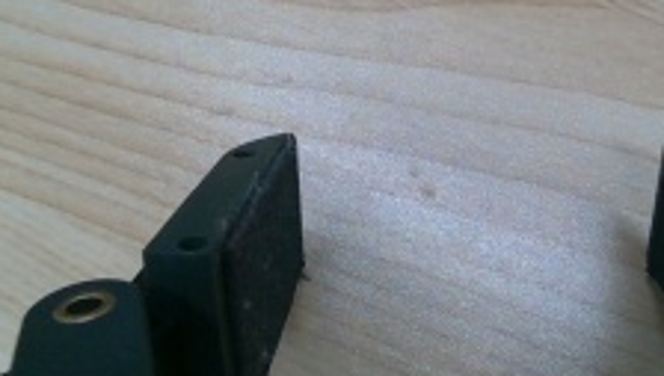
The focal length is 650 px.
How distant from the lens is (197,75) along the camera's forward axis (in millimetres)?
134

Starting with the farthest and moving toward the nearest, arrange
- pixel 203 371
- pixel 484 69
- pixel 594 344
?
pixel 484 69 > pixel 594 344 > pixel 203 371

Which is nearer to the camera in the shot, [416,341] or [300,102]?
[416,341]

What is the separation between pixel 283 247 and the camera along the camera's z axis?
0.291ft

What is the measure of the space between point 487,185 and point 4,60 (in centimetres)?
10.2

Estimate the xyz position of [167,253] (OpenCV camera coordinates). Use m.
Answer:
(-0.016, 0.006, 0.068)

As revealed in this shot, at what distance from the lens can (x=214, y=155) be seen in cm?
12.5

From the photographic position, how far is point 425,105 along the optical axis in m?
0.124

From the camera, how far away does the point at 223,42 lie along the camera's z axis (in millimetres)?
136

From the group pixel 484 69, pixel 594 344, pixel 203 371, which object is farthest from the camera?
pixel 484 69

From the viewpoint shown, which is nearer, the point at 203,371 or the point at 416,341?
the point at 203,371

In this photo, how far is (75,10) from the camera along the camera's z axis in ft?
0.476

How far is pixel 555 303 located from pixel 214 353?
0.059 metres

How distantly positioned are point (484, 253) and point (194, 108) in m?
0.063

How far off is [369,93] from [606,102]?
4.6 cm

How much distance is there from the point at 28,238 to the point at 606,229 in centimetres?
10.2

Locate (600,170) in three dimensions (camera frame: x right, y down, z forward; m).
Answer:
(0.049, -0.003, 0.113)

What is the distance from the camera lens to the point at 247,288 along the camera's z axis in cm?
7.5

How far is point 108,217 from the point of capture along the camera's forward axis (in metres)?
0.122

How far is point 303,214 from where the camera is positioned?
11.7 centimetres

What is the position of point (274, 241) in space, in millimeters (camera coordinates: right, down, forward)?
(-7, 7, 85)

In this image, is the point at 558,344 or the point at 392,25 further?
the point at 392,25

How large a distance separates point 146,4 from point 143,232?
0.053 meters
